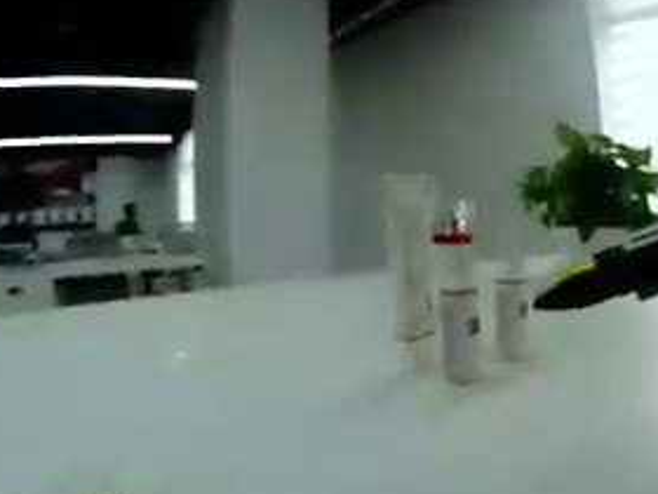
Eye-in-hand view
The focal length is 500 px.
How far is the green plant at (593, 182) from me, looking through this camera?
~0.965 m.
Determine the distance from the short white jar at (511, 314) to the spot at pixel (5, 443).
~0.467 m.
From where the camera stands, is the big white desk at (332, 459) or the short white jar at (511, 314) closer?
The big white desk.
Distance from camera: which is greater, the spot at pixel (36, 172) or the tall white tube at (410, 255)?
The spot at pixel (36, 172).
